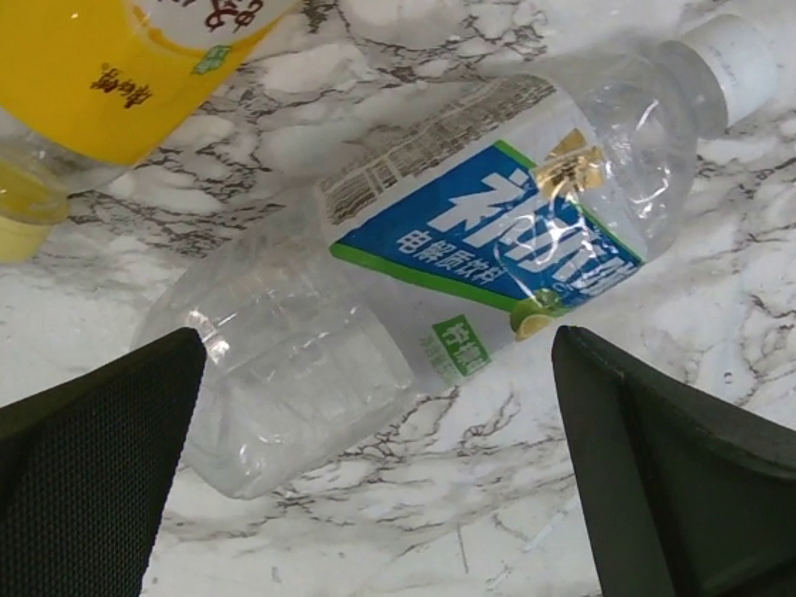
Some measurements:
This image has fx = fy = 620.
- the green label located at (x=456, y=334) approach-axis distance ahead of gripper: 0.006 metres
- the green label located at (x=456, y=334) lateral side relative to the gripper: right
